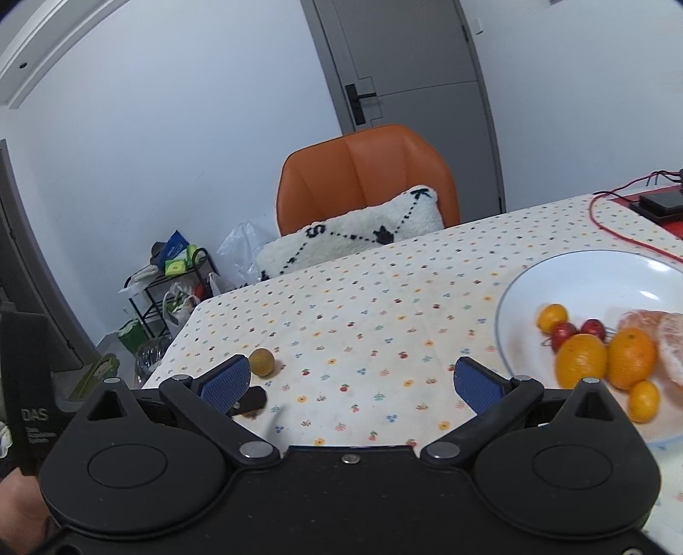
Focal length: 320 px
In camera coordinates, the plate at (534, 278) has a depth of 24.5 cm.
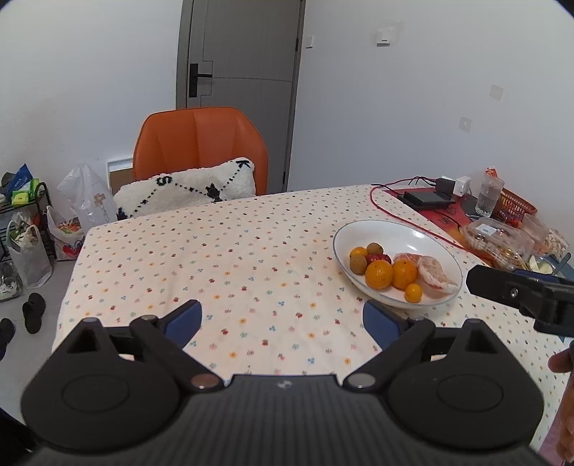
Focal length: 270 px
In camera coordinates, the white plate at (421, 236) has a depth of 42.9 cm.
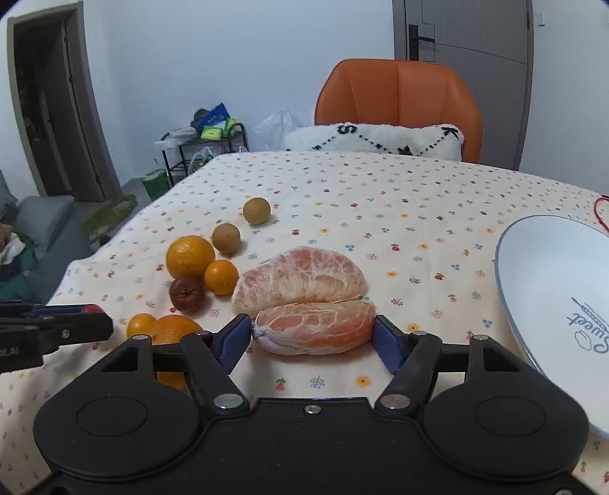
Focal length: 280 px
In camera coordinates, the tabletop at (381, 198) has a depth of 30.1 cm.
